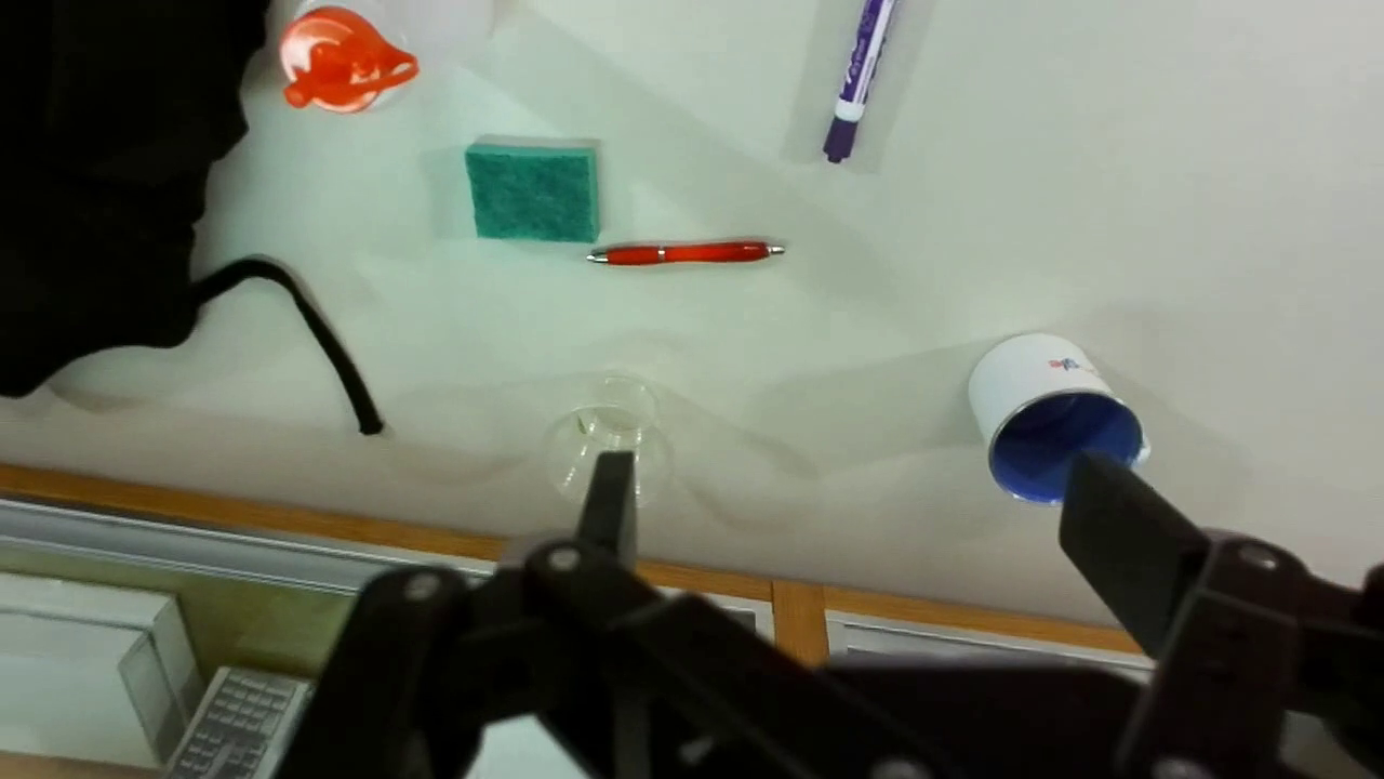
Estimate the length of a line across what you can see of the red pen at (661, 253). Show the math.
Actual span ≈ 13.7 cm
Edge pixels: (586, 257), (784, 249)
Span in pixels = √((784 - 586)² + (257 - 249)²) = 198 px
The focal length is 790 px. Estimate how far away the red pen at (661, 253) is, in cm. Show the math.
Depth = focal length · actual span / span in pixels = 790 · 13.7 / 198 = 54.7 cm
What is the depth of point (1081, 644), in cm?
68.6
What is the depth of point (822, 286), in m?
0.565
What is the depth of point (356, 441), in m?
0.662
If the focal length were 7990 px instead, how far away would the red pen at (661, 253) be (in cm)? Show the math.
Depth = focal length · actual span / span in pixels = 7990 · 13.7 / 198 = 552.8 cm
